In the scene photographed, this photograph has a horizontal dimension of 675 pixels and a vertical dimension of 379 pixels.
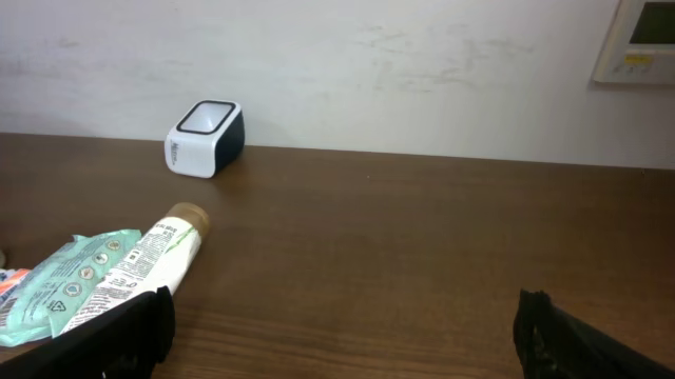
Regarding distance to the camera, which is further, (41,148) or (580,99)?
(41,148)

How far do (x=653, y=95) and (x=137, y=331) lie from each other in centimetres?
72.3

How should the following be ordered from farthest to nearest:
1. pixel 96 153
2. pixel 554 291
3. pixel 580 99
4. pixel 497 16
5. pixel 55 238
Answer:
pixel 96 153 > pixel 580 99 > pixel 497 16 > pixel 55 238 > pixel 554 291

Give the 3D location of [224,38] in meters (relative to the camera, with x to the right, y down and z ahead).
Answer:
(-0.181, -0.247, 0.559)

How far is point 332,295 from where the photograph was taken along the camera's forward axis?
1.065 ft

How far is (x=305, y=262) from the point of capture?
365 millimetres

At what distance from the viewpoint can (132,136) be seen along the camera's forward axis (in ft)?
2.195

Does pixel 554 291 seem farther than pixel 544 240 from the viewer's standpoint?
No

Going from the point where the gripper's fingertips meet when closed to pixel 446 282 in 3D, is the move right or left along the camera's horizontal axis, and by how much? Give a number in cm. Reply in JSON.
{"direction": "right", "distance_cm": 11.2}

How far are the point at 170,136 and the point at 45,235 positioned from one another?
20.2cm

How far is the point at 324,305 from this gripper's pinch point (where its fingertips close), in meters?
0.230

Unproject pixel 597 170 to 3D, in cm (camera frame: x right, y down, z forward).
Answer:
(44.6, -3.1, 57.5)

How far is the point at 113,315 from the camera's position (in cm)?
7.7

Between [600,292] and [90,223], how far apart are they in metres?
0.574

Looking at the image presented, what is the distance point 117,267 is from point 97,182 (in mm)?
290

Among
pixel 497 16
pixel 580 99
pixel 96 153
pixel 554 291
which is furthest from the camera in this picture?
pixel 96 153

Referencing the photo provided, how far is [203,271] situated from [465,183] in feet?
1.275

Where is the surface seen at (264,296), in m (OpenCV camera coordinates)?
(-0.066, 0.102, 0.322)

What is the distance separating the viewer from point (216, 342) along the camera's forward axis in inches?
10.97

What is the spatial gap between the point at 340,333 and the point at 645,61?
0.584 metres

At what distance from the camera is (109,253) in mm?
309

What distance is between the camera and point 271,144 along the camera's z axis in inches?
25.32

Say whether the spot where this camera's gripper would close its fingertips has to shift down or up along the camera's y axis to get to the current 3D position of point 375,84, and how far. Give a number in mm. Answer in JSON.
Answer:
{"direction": "up", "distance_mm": 207}

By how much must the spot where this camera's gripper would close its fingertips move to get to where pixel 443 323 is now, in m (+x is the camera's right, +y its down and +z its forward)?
(0.095, 0.083, 0.203)

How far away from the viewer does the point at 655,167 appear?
580 mm

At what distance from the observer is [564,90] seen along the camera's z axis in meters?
0.537

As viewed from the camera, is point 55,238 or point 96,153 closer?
point 55,238
